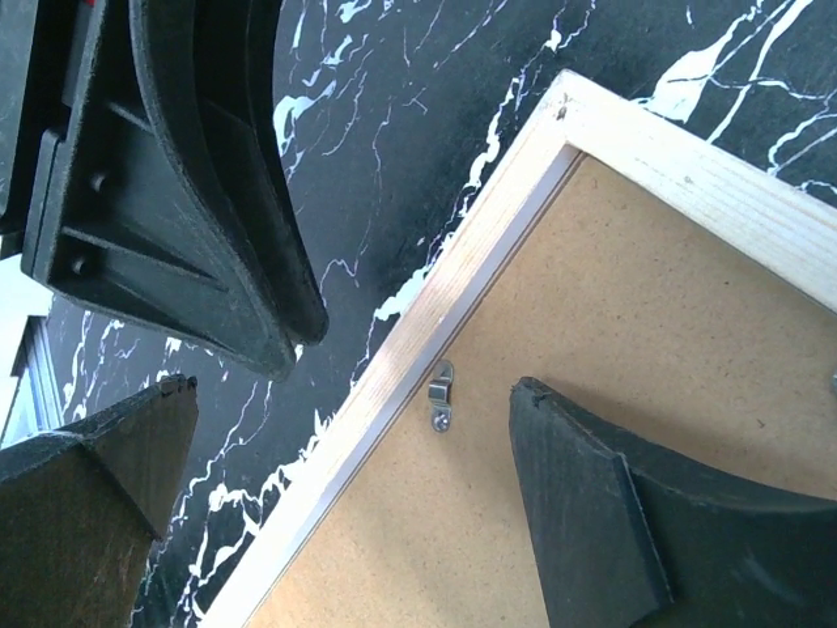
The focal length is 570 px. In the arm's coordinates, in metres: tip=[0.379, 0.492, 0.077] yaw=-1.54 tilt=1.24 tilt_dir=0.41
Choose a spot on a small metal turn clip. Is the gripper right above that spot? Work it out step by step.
Small metal turn clip: at (440, 391)
Where the gripper would land: (449, 393)
Gap right in the picture: about -0.003 m
Gap up in the picture: about 0.000 m
Picture right, in the arm's axes = (cos(yaw), sin(yaw)) = (cos(-1.54), sin(-1.54)) = (0.031, -1.000)
Picture up, in the arm's axes = (-sin(yaw), cos(yaw)) = (1.000, 0.031)
Move = gap right * picture right + gap up * picture up = -0.003 * (0.031, -1.000) + 0.000 * (1.000, 0.031) = (0.000, 0.003) m
Goal = tip + move = (0.379, 0.492) + (0.000, 0.003) = (0.379, 0.495) m
Distance to move = sqrt(0.000^2 + 0.003^2) = 0.003 m
Lined up (within 0.02 m)? 0.003 < 0.02, so yes
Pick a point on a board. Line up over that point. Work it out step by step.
Board: at (674, 352)
Where the gripper would land: (449, 393)
Gap right in the picture: about 0.066 m
Gap up in the picture: about 0.006 m
Picture right, in the arm's axes = (cos(yaw), sin(yaw)) = (cos(-1.54), sin(-1.54)) = (0.031, -1.000)
Picture up, in the arm's axes = (-sin(yaw), cos(yaw)) = (1.000, 0.031)
Move = gap right * picture right + gap up * picture up = 0.066 * (0.031, -1.000) + 0.006 * (1.000, 0.031) = (0.008, -0.066) m
Goal = tip + move = (0.379, 0.492) + (0.008, -0.066) = (0.387, 0.426) m
Distance to move = sqrt(0.008^2 + (-0.066)^2) = 0.066 m
Lined up before the move (within 0.02 m)? 0.066 >= 0.02, so no
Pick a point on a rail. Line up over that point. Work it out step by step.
Rail: at (738, 211)
Where the gripper would land: (449, 393)
Gap right in the picture: about 0.086 m
Gap up in the picture: about 0.031 m
Picture right, in the arm's axes = (cos(yaw), sin(yaw)) = (cos(-1.54), sin(-1.54)) = (0.031, -1.000)
Picture up, in the arm's axes = (-sin(yaw), cos(yaw)) = (1.000, 0.031)
Move = gap right * picture right + gap up * picture up = 0.086 * (0.031, -1.000) + 0.031 * (1.000, 0.031) = (0.034, -0.085) m
Goal = tip + move = (0.379, 0.492) + (0.034, -0.085) = (0.413, 0.407) m
Distance to move = sqrt(0.034^2 + (-0.085)^2) = 0.092 m
Lined up before the move (within 0.02 m)? 0.092 >= 0.02, so no
